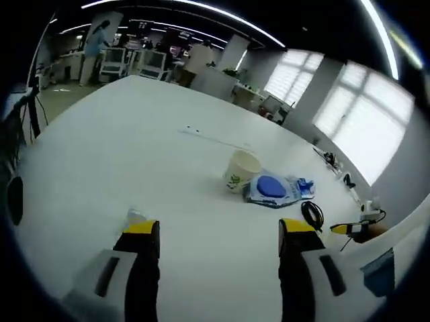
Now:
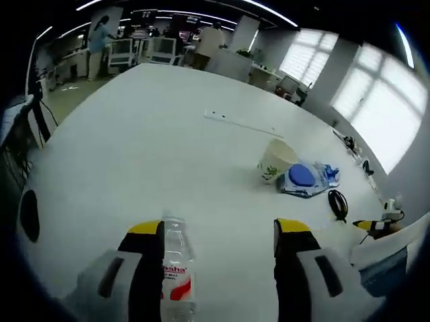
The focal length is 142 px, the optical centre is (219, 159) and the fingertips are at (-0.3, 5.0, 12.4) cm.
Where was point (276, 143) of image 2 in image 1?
[241, 154]
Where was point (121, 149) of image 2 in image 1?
[102, 152]
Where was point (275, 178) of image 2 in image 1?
[240, 187]
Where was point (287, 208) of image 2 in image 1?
[253, 217]
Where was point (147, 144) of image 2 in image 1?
[125, 150]
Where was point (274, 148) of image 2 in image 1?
[238, 159]
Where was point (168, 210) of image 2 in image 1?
[136, 209]
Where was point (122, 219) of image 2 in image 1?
[96, 213]
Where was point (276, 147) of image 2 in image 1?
[241, 158]
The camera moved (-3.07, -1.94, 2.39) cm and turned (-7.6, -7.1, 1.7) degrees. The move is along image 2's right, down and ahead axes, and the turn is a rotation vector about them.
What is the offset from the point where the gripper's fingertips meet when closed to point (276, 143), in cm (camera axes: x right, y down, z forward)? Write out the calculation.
Match in image 1: (241, 154)
Lens distortion: too large to triangulate
Depth by eye ≈ 26.8 cm
Right of the camera ≈ 11.4 cm
Down from the camera ≈ -3.3 cm
From the fingertips = (right, down, depth) − fingertips = (11.4, -3.3, 26.8) − (-0.3, 5.0, 12.4) = (11.7, -8.3, 14.4) cm
Would the fingertips close on that exact spot? no
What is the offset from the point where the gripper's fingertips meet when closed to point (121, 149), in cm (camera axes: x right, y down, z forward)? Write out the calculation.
Match in image 1: (102, 152)
Lens distortion: too large to triangulate
Depth by eye ≈ 23.6 cm
Right of the camera ≈ -19.6 cm
Down from the camera ≈ -2.1 cm
From the fingertips = (right, down, depth) − fingertips = (-19.6, -2.1, 23.6) − (-0.3, 5.0, 12.4) = (-19.3, -7.1, 11.2) cm
Would the fingertips close on that exact spot? no
